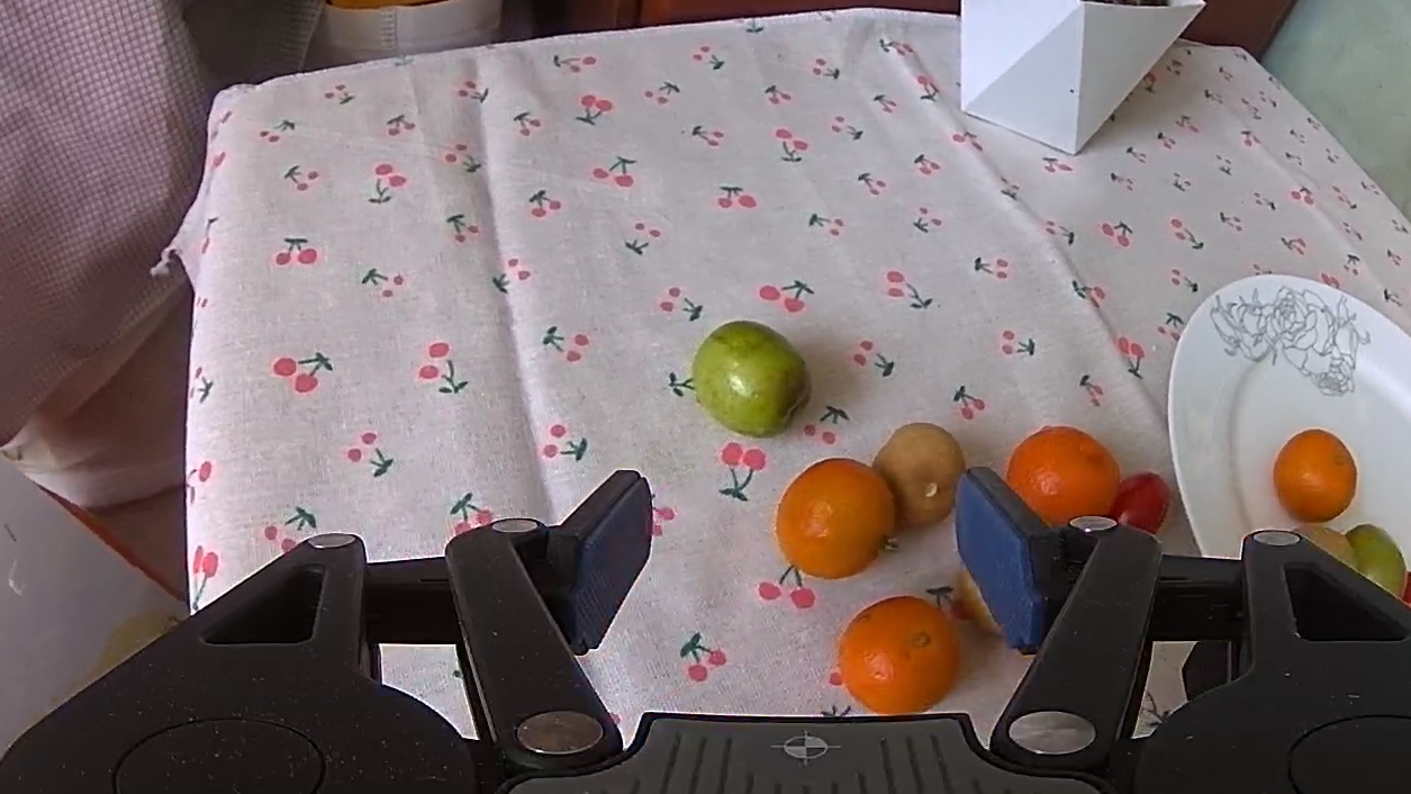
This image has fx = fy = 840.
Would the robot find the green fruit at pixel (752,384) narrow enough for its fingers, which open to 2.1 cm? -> No
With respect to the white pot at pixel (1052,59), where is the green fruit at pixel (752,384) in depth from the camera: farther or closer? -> closer
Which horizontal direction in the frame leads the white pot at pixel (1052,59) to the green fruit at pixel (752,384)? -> left
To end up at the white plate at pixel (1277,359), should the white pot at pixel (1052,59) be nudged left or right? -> right
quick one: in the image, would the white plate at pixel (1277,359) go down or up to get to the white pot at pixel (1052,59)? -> up
